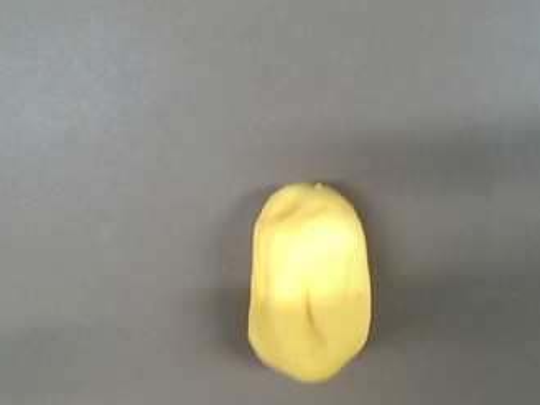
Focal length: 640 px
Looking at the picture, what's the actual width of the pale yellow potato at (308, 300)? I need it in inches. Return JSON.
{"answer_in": 2.0}
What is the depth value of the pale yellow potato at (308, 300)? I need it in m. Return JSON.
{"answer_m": 0.278}
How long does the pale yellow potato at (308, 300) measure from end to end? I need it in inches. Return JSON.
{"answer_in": 3.4}
